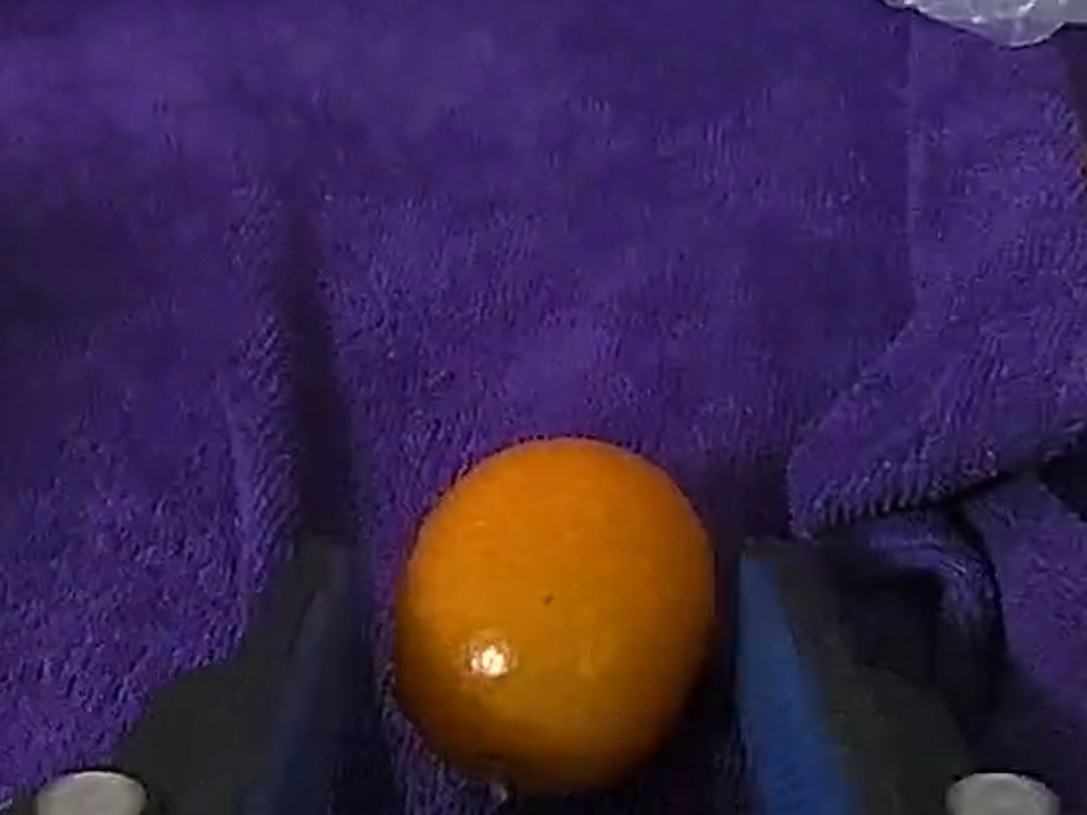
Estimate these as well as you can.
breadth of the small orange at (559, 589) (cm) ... 3
